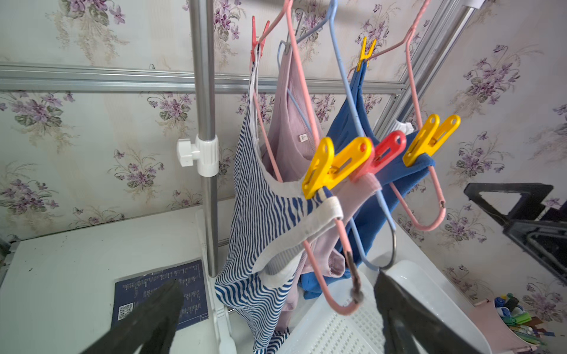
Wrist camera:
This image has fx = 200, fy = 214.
Hey, is the yellow clothespin @ <432, 137> within 8 centimeters of your fingertips right now? Return JSON.

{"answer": false}

Hey, is the red clothespin @ <390, 148> within 6.2 centimeters of your fingertips right now? Return JSON.

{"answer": false}

